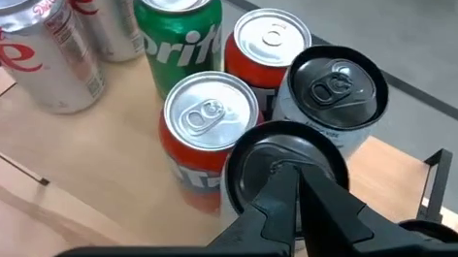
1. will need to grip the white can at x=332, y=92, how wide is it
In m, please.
0.052 meters
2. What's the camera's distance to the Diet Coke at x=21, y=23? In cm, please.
20.4 centimeters
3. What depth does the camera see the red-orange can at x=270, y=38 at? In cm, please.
21.6 centimeters
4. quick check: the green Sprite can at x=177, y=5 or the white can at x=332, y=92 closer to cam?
the white can
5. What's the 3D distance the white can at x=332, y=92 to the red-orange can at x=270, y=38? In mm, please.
79 millimeters
